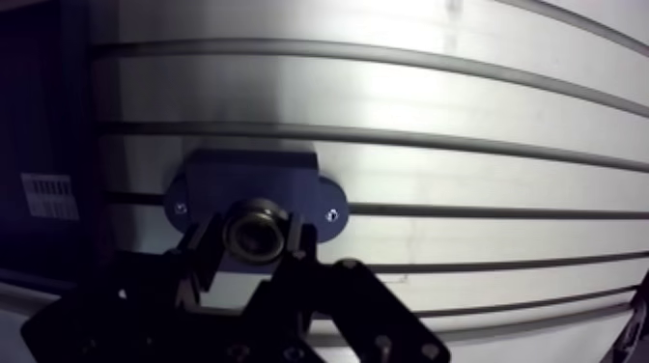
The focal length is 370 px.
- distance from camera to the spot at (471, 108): 21.5 centimeters.
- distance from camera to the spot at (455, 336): 30.5 centimeters.
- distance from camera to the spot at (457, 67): 20.8 centimeters.
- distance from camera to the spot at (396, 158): 22.7 centimeters.
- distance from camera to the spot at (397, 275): 27.0 centimeters.
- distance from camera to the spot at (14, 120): 18.9 centimeters.
